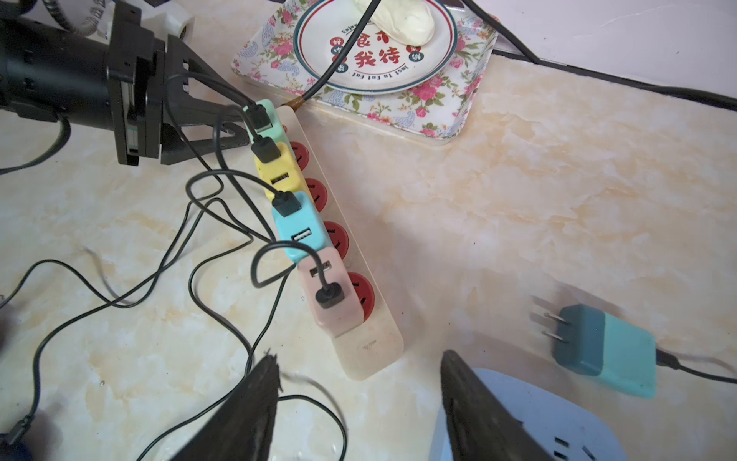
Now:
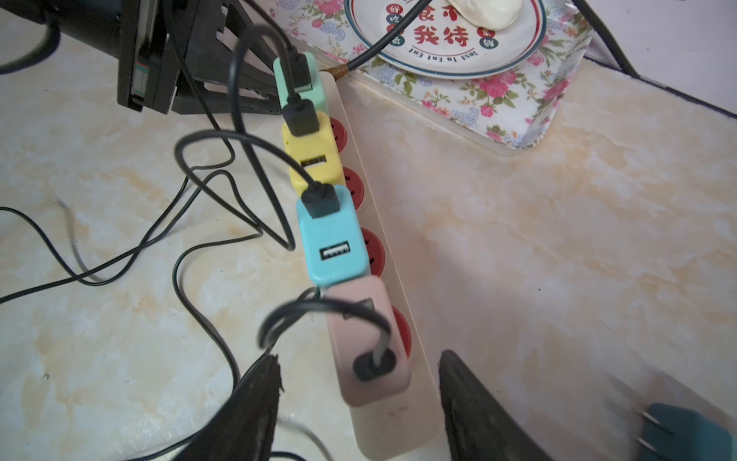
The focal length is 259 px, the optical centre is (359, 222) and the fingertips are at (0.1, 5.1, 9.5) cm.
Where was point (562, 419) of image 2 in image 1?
[499, 334]
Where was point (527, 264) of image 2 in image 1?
[464, 226]
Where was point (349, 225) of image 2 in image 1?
[309, 217]
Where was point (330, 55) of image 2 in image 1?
[289, 90]
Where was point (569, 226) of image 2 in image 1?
[493, 191]
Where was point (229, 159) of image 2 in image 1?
[220, 189]
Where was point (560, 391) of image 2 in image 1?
[496, 314]
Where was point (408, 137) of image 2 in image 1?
[360, 144]
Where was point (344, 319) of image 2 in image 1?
[311, 275]
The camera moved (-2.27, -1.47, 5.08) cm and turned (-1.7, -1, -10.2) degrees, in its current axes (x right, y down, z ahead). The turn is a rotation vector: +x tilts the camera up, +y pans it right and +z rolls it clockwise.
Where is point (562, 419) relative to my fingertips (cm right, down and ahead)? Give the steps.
In image 1: (499, 334)
Lens distortion: small
With the camera's turn undone = (499, 334) rotated by (1.7, 1, 10.2) degrees = (482, 349)
Shift in x = 482 - 562 = -80 px
Pixels from centre = 482 - 359 = 123 px
Depth = (focal length * move right - pixels from centre * move ahead) / shift = (259 * (-2.27) - 123 * 5.08) / (-80) = (-587.93 - 624.84) / (-80) = -1212.77 / (-80) = 15.2 cm
Right of the camera ≈ 12.0 cm
Down from the camera ≈ 10.9 cm
Offset = (right, down, depth) - fingertips = (12.0, 10.9, 15.2) - (0.1, 5.1, 9.5) = (11.9, 5.8, 5.7) cm
Would closing now pinch that exact spot? no
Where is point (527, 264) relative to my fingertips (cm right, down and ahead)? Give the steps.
In image 1: (464, 226)
Lens distortion: small
With the camera's turn undone = (464, 226) rotated by (1.7, 1, 10.2) degrees = (467, 237)
Shift in x = 467 - 527 = -60 px
Pixels from centre = 467 - 359 = 108 px
Depth = (focal length * move right - pixels from centre * move ahead) / shift = (259 * (-2.27) - 108 * 5.08) / (-60) = (-587.93 - 548.64) / (-60) = -1136.57 / (-60) = 18.9 cm
Right of the camera ≈ 12.4 cm
Down from the camera ≈ 2.9 cm
Offset = (right, down, depth) - fingertips = (12.4, 2.9, 18.9) - (0.1, 5.1, 9.5) = (12.3, -2.2, 9.4) cm
Would closing now pinch that exact spot? no
